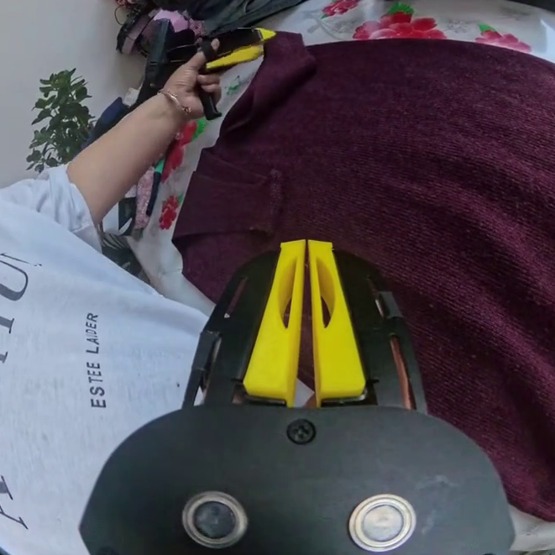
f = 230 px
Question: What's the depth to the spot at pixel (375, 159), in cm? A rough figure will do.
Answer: 22 centimetres

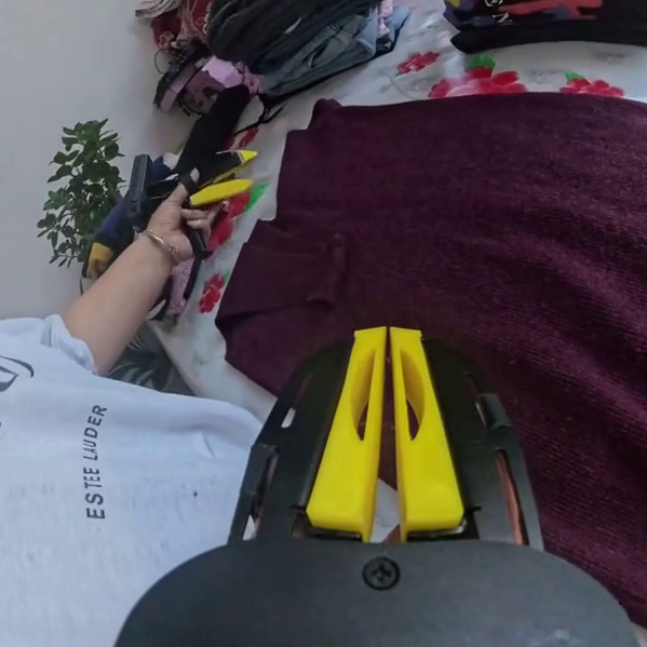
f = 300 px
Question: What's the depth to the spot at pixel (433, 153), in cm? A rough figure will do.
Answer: 32 centimetres

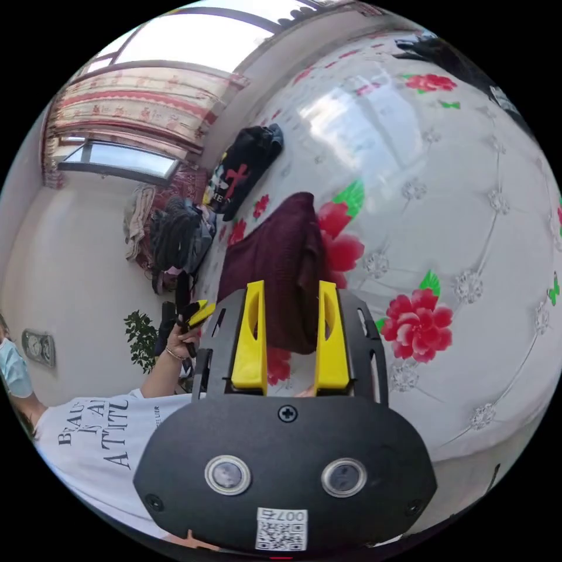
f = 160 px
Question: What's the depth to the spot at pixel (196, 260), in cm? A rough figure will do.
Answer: 89 centimetres

